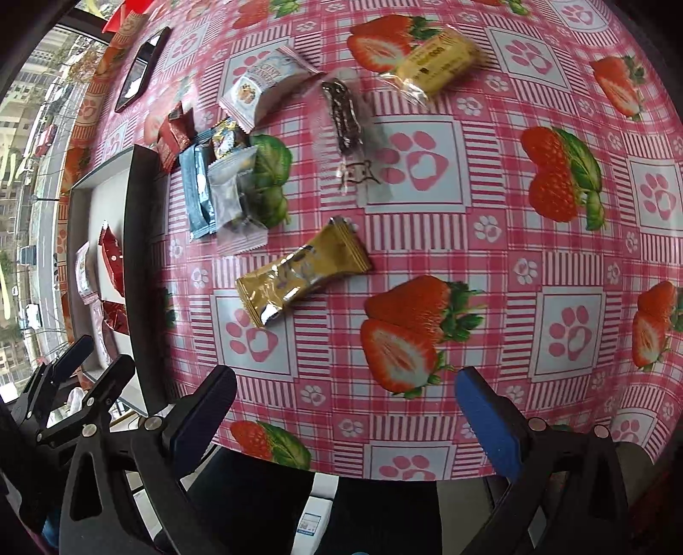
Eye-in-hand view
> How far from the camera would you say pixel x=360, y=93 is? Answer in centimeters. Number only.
15.6
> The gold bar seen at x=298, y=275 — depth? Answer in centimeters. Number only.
16.9
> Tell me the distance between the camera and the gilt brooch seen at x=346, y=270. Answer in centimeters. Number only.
No gilt brooch visible.
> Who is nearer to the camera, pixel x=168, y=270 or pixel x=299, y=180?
pixel x=299, y=180
